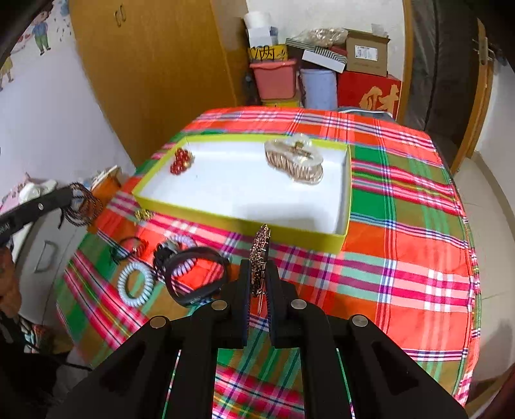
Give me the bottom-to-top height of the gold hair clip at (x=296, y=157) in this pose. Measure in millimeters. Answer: 38
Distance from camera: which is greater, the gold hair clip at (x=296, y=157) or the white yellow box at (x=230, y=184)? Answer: white yellow box
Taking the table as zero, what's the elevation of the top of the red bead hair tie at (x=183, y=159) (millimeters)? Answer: 29
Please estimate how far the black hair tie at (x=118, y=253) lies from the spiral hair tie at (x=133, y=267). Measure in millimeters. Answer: 50
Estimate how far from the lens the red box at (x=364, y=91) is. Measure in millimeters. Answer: 807
